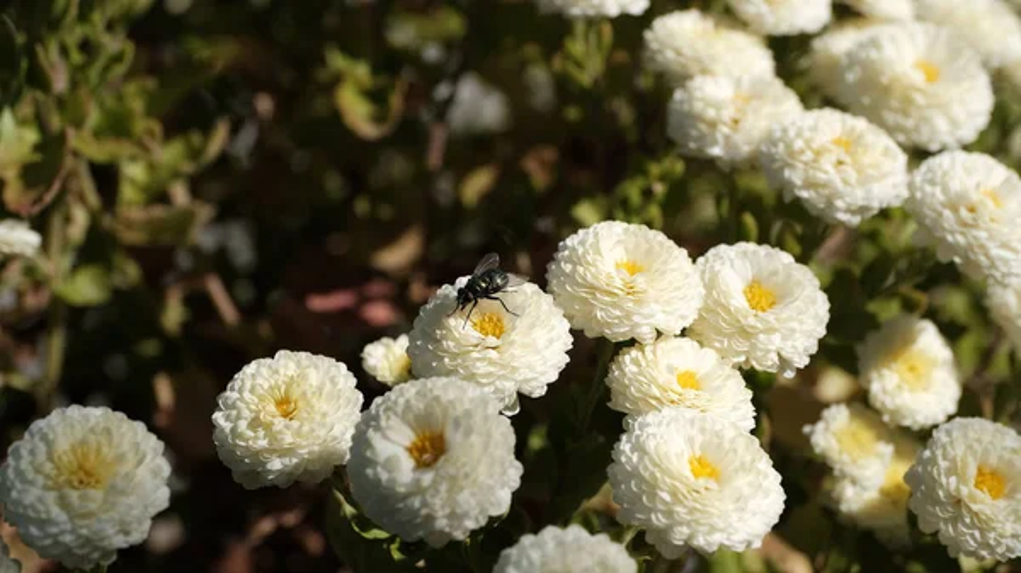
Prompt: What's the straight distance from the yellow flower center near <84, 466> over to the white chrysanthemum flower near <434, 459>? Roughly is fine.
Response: It's about 5 centimeters.

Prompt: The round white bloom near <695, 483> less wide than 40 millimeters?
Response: Yes.

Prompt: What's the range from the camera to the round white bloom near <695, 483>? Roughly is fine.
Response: Close to 24 centimeters.

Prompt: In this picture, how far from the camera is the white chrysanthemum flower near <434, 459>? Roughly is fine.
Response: It's roughly 23 centimeters from the lens.

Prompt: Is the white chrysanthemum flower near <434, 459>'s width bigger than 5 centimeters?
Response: No.

